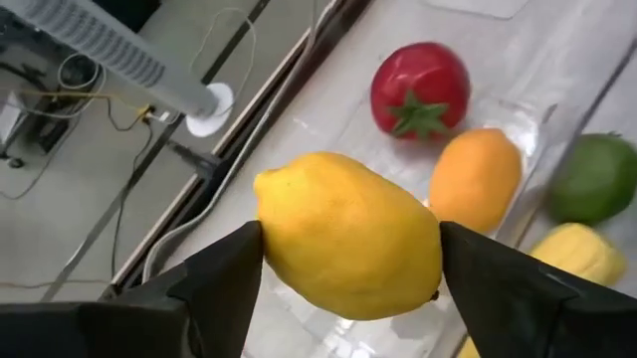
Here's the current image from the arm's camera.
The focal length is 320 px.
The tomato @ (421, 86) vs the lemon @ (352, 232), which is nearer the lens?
The lemon.

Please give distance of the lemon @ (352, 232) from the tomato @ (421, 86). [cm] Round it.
About 15 centimeters.

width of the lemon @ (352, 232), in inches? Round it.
About 2 inches.

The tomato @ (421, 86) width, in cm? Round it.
About 6 centimeters.

